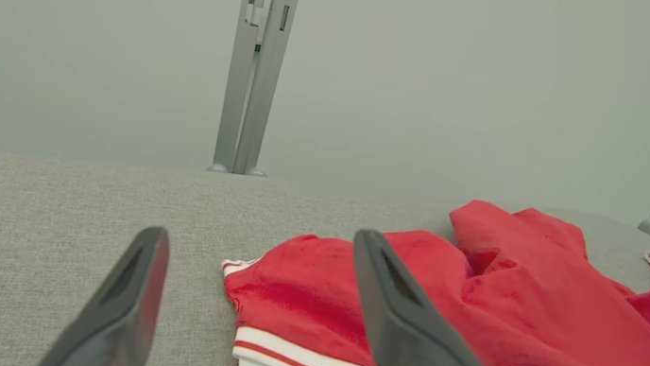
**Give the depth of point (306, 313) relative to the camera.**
roughly 267 millimetres

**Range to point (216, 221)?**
roughly 349 millimetres

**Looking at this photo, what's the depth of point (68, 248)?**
roughly 268 millimetres

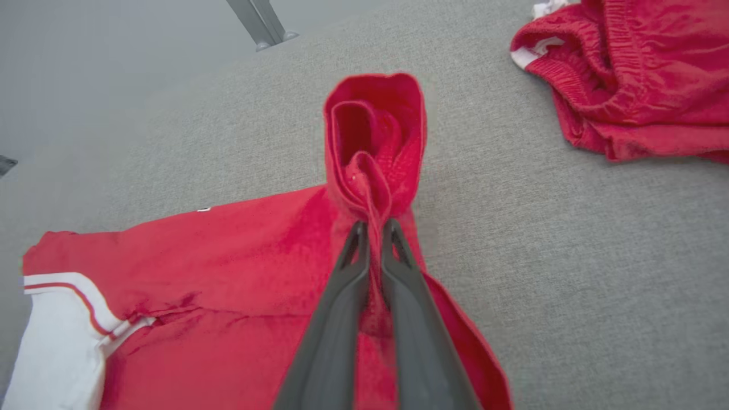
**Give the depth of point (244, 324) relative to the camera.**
roughly 184 millimetres

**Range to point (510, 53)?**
roughly 227 millimetres

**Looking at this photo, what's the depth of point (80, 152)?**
roughly 367 millimetres

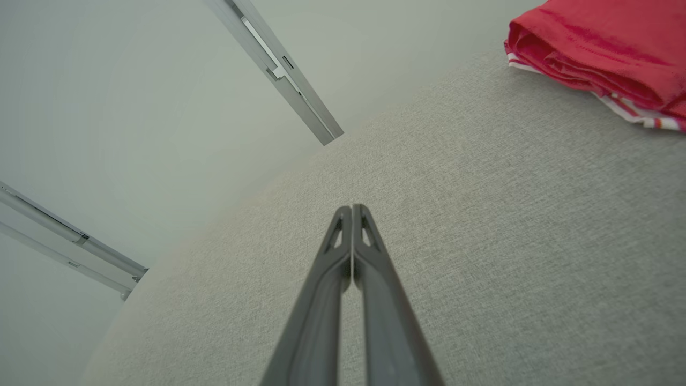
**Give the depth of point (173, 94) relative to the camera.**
roughly 691 millimetres

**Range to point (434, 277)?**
roughly 181 millimetres

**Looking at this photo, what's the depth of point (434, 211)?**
roughly 215 millimetres

